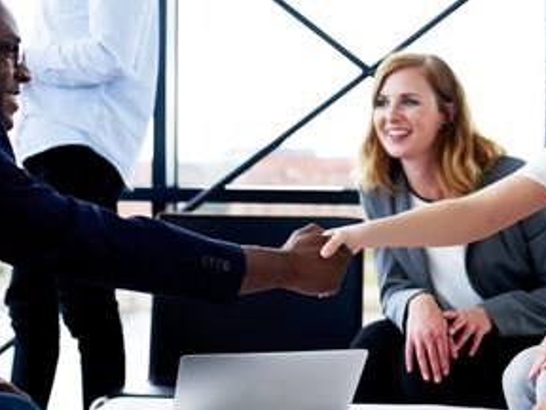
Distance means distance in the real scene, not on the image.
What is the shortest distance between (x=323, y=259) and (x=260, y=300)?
701 mm

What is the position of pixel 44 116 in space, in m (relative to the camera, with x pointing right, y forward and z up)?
(-0.54, 2.78, 0.21)

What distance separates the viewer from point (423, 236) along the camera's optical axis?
2.41m

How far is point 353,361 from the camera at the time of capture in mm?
1762

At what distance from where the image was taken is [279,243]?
9.19 ft

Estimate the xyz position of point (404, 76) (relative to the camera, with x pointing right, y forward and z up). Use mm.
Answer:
(310, 2740, 301)

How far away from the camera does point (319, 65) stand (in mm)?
3857

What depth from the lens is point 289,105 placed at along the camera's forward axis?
12.8ft

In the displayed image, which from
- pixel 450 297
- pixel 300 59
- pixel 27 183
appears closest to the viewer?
pixel 27 183

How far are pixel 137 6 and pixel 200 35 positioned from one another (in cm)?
118

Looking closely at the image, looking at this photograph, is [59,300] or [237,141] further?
[237,141]

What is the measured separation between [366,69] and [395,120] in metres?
0.94

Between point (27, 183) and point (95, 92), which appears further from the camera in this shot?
point (95, 92)

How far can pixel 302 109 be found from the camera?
388 centimetres

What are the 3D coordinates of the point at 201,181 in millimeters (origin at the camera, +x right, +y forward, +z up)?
(-238, 3922, 79)

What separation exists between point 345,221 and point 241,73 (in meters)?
1.30

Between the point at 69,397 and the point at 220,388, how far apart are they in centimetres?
266

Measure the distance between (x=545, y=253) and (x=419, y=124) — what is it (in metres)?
0.41

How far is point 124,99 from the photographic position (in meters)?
2.81

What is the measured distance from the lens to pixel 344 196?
3744 mm

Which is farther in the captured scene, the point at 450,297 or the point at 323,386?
the point at 450,297

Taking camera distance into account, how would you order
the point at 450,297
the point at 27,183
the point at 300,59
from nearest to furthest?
the point at 27,183, the point at 450,297, the point at 300,59

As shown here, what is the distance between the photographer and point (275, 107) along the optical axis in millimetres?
3896
